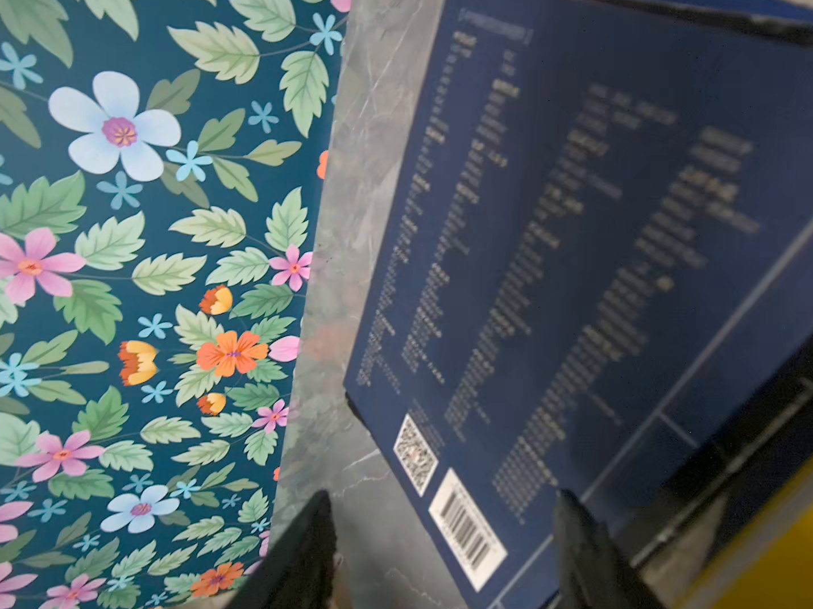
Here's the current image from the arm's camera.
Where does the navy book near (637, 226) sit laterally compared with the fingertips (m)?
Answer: My estimate is 0.051 m to the right.
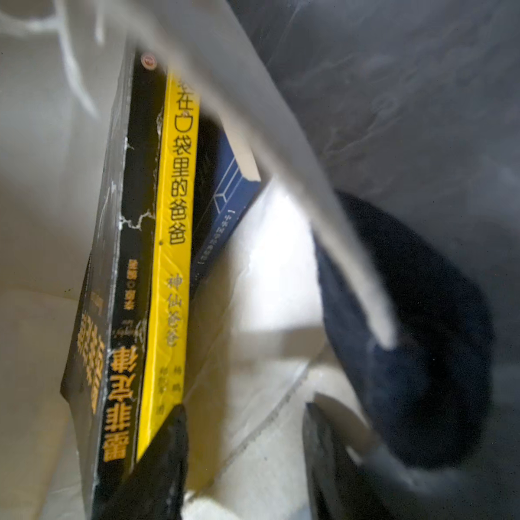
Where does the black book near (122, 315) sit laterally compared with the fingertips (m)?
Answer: My estimate is 0.040 m to the left.
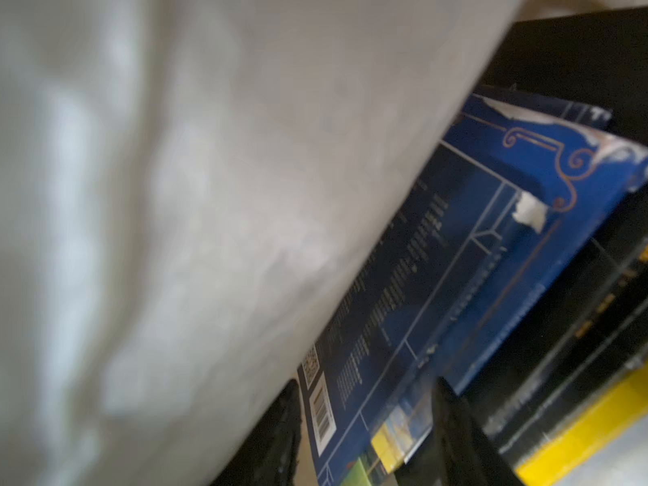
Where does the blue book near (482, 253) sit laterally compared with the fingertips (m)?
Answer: My estimate is 0.042 m to the right.
